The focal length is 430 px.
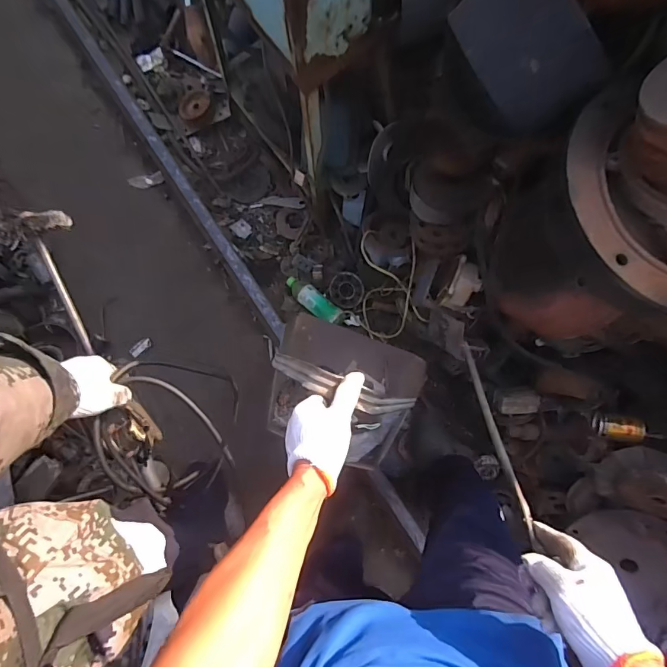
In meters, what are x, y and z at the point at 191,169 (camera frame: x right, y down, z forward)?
(-0.466, -0.526, 1.424)

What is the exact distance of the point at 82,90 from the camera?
1459mm

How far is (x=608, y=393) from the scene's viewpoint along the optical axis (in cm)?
111.3

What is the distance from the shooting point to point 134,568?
444 mm

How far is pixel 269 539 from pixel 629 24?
32.38 inches

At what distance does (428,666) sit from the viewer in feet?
1.292

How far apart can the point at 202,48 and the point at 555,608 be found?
159.8 centimetres

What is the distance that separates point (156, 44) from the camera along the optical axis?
1469 millimetres

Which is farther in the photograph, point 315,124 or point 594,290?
point 315,124

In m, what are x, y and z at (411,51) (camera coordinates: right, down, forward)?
(0.144, -0.527, 0.867)

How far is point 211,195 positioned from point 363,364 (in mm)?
763

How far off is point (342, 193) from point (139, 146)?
0.748 meters

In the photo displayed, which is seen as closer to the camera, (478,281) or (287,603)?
(287,603)

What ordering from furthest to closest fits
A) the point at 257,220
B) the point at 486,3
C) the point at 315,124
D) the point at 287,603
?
the point at 257,220, the point at 315,124, the point at 486,3, the point at 287,603

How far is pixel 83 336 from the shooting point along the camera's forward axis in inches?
25.09

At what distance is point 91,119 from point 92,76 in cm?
13.7

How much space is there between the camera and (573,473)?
3.597 feet

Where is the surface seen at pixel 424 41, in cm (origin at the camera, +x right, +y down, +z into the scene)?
(16.2, -52.1, 83.3)

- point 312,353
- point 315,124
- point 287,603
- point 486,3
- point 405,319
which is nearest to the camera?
point 287,603

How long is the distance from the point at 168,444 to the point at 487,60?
4.083 feet

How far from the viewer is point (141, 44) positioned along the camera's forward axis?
4.883ft

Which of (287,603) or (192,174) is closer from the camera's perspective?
(287,603)

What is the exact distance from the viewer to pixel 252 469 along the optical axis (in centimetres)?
131.7
